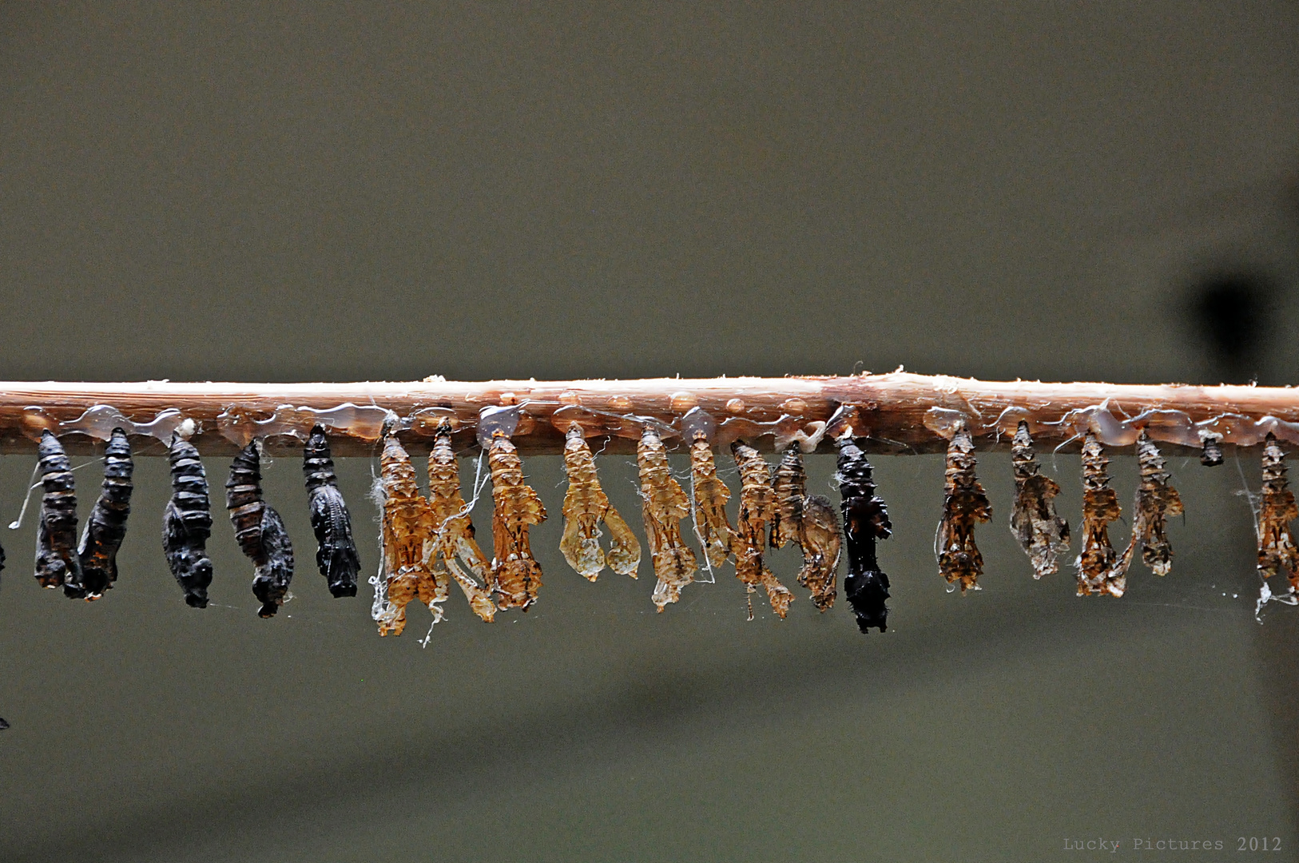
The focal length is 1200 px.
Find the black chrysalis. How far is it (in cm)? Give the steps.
Position in the image: (861, 535)
Endpoints: (851, 439), (869, 630)
Size in pixels = sqrt((869 - 851)^2 + (630 - 439)^2) = 192 px
Actual size: about 2.8 cm
Depth = focal length * actual size / size in pixels = 1200 * 2.8 / 192 = 17.5 cm
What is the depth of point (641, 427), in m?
0.183
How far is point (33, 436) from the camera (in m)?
0.174
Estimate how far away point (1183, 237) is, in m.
0.260
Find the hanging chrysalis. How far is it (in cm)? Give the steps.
Position in the image: (458, 526)
Endpoints: (439, 423), (486, 620)
Size in pixels = sqrt((486 - 439)^2 + (620 - 423)^2) = 203 px
Actual size: about 3.0 cm
Depth = focal length * actual size / size in pixels = 1200 * 3.0 / 203 = 17.7 cm
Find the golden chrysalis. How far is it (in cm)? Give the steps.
Position in the image: (664, 520)
Endpoints: (647, 425), (676, 601)
Size in pixels = sqrt((676 - 647)^2 + (601 - 425)^2) = 178 px
Actual size: about 2.6 cm
Depth = focal length * actual size / size in pixels = 1200 * 2.6 / 178 = 17.5 cm
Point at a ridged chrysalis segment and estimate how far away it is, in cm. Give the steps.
Position in the image: (403, 543)
Endpoints: (392, 435), (403, 630)
Size in pixels = sqrt((403 - 392)^2 + (630 - 435)^2) = 195 px
Actual size: about 2.8 cm
Depth = focal length * actual size / size in pixels = 1200 * 2.8 / 195 = 17.2 cm
